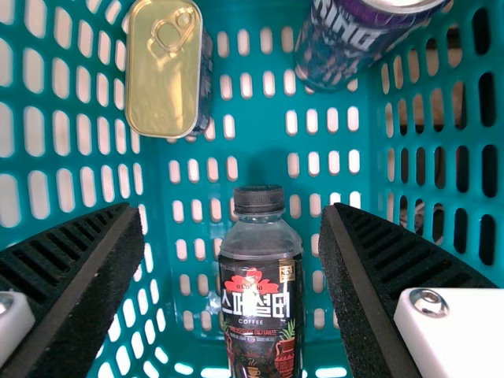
the round black cap est. width: 2 cm
the round black cap length estimate: 4 cm
the tin at x=168, y=74 z distance from camera: 23 cm
